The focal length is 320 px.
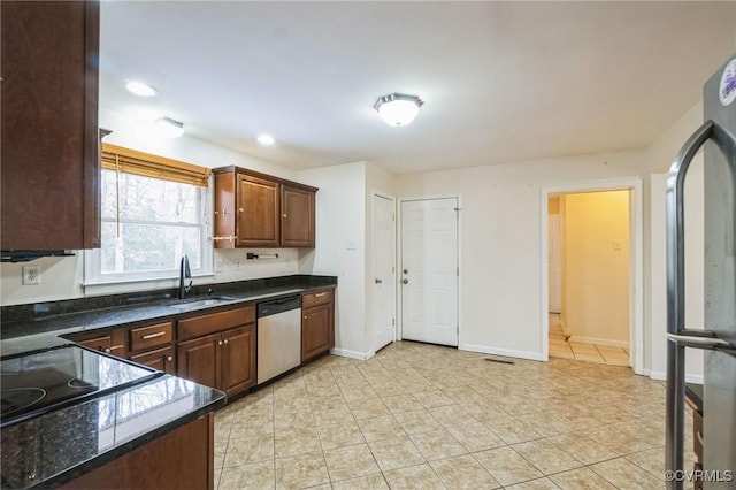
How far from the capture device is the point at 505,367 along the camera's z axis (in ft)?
12.0

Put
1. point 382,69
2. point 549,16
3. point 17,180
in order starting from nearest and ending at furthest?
point 17,180 < point 549,16 < point 382,69

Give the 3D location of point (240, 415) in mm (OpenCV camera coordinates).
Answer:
(-1027, 1380, 2605)

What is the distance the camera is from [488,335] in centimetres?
418

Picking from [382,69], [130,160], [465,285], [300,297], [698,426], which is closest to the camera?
[698,426]

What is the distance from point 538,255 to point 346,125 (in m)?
2.75

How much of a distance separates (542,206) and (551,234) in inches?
138

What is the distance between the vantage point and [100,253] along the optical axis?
2479 mm

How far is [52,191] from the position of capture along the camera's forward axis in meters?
0.79

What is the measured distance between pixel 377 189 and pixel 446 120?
168cm

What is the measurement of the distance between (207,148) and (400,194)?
103 inches

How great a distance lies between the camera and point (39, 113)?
0.77 metres

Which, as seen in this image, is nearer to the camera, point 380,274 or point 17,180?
point 17,180

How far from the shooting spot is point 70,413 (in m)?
0.87

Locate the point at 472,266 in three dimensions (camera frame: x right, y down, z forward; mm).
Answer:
(1380, 282, 4277)

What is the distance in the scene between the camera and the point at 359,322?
13.0 feet

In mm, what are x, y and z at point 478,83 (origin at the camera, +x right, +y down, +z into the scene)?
(731, -1065, 2125)

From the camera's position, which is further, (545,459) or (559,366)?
(559,366)

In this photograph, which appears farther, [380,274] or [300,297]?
[380,274]

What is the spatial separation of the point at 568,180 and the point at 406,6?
320 centimetres

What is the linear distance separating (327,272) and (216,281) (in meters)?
1.36

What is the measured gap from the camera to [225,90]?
2.21 metres

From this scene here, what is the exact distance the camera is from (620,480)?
1884 millimetres
